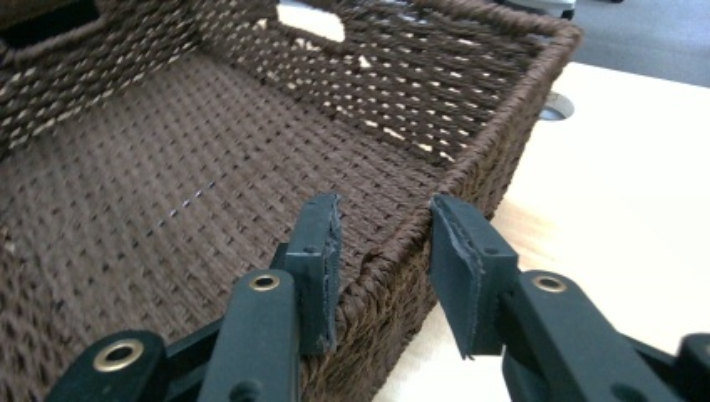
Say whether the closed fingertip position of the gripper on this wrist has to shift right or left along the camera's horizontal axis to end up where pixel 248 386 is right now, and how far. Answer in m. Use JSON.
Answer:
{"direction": "left", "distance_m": 0.023}

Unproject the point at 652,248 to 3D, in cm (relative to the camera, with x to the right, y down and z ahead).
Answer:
(19.0, 3.1, 23.0)

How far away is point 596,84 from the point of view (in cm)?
34.7

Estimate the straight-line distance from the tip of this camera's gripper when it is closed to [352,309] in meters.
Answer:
0.034

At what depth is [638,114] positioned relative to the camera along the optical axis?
1.036 feet

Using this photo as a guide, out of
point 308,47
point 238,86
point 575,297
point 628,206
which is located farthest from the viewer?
point 238,86

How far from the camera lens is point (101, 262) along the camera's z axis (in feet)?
0.762

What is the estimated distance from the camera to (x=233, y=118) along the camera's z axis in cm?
32.2

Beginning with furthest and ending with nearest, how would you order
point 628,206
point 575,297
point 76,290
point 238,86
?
1. point 238,86
2. point 628,206
3. point 76,290
4. point 575,297

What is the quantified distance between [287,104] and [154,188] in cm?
13.0

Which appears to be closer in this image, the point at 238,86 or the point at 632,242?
the point at 632,242

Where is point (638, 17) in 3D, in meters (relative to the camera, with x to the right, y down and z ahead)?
(1.275, -0.820, 1.619)

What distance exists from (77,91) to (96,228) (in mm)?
163

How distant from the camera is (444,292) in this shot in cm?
8.9

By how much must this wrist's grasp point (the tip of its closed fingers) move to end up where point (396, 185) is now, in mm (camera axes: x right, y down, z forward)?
(21, -18, 146)

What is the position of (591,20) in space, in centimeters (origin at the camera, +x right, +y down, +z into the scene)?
(107.5, -81.2, 163.2)

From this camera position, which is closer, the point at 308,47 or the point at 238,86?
the point at 308,47

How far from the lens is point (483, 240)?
0.076 m

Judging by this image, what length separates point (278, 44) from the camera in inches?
12.62

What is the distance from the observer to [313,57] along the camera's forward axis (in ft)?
0.967

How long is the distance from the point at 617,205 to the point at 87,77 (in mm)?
454

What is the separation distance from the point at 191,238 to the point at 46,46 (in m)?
0.231

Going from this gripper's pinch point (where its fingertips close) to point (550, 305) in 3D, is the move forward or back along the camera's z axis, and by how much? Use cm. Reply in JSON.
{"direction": "back", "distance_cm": 5.1}

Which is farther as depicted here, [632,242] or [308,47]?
[308,47]

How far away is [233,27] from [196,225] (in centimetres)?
21.3

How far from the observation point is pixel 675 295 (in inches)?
8.25

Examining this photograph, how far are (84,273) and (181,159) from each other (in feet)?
0.351
